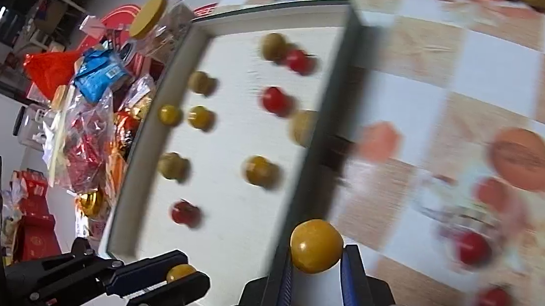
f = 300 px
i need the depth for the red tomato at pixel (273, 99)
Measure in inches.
9.5 in.
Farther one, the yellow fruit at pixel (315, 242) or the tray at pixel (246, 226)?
The tray.
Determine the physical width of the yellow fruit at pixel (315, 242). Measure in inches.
0.8 in.
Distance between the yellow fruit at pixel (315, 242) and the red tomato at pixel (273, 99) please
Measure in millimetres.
156 mm.
